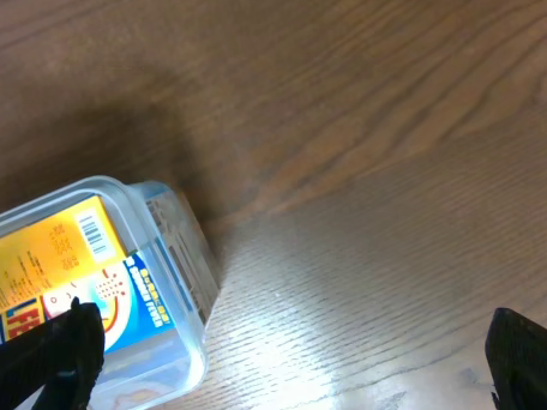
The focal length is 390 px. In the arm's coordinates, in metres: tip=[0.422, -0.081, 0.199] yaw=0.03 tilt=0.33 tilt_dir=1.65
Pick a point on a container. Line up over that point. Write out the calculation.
Container: pixel (155, 239)
Where the gripper would land: (300, 212)
Error right in the picture ≈ -0.085 m
Error up in the picture ≈ -0.005 m
Picture right, in the arm's axes = (cos(yaw), sin(yaw)) = (cos(0.03), sin(0.03)) = (1.000, 0.030)
Picture up, in the arm's axes = (-sin(yaw), cos(yaw)) = (-0.030, 1.000)
Move = error right * picture right + error up * picture up = -0.085 * (1.000, 0.030) + (-0.005) * (-0.030, 1.000) = (-0.085, -0.008) m
Target = tip + move = (0.422, -0.081) + (-0.085, -0.008) = (0.337, -0.089) m
Length of the move = sqrt((-0.085)^2 + (-0.008)^2) = 0.085 m
Lined up before moving (within 0.02 m)? 0.085 >= 0.02, so no
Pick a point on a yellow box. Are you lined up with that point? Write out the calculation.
Yellow box: pixel (55, 251)
Where the gripper would land: (300, 212)
Error right in the picture ≈ -0.137 m
Error up in the picture ≈ -0.010 m
Picture right, in the arm's axes = (cos(yaw), sin(yaw)) = (cos(0.03), sin(0.03)) = (1.000, 0.030)
Picture up, in the arm's axes = (-sin(yaw), cos(yaw)) = (-0.030, 1.000)
Move = error right * picture right + error up * picture up = -0.137 * (1.000, 0.030) + (-0.010) * (-0.030, 1.000) = (-0.137, -0.014) m
Target = tip + move = (0.422, -0.081) + (-0.137, -0.014) = (0.285, -0.095) m
Length of the move = sqrt((-0.137)^2 + (-0.014)^2) = 0.138 m
Lined up (within 0.02 m)? 0.138 >= 0.02, so no
